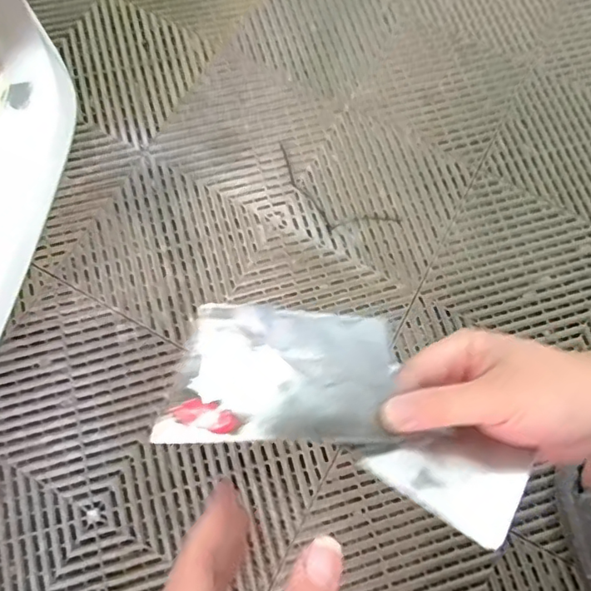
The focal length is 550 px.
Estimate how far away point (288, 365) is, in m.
0.303
